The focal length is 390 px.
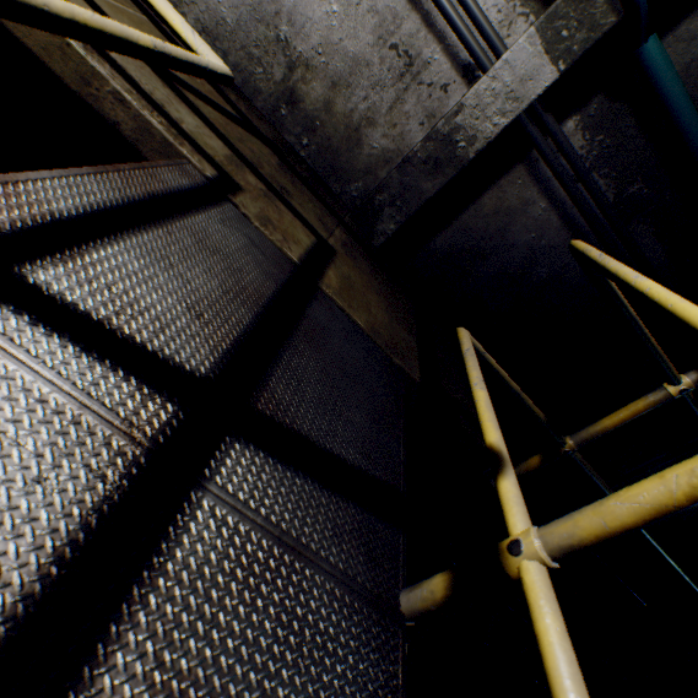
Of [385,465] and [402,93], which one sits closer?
[385,465]

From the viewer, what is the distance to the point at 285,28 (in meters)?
2.25

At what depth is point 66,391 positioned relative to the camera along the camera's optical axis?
0.55 metres

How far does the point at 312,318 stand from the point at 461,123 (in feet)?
5.27

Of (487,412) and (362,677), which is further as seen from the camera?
(487,412)

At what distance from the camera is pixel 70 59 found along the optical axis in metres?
1.21

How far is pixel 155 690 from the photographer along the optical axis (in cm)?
42

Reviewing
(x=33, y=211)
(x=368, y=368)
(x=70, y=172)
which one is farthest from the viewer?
(x=368, y=368)

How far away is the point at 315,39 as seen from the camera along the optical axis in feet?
7.38

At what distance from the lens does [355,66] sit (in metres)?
2.28

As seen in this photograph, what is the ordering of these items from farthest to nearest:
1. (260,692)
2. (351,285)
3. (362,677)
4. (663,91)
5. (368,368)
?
(663,91) > (351,285) > (368,368) > (362,677) > (260,692)

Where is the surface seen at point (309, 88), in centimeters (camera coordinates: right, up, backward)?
(-22, 152, -236)

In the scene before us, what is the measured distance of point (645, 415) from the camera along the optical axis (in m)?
3.08

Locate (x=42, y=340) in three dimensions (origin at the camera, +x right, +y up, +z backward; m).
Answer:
(-0.44, 0.01, -0.58)

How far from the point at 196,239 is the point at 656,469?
15.0 ft

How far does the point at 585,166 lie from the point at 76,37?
2.47 m

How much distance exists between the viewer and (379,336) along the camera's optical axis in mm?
1554

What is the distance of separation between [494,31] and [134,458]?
2.55 m

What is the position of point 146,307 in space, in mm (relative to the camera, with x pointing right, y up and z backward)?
(-383, 78, -764)

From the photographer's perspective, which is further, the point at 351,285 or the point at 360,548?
the point at 351,285

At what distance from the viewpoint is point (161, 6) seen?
1.10 meters

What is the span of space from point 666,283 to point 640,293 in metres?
2.27

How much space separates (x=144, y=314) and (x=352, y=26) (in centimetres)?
226
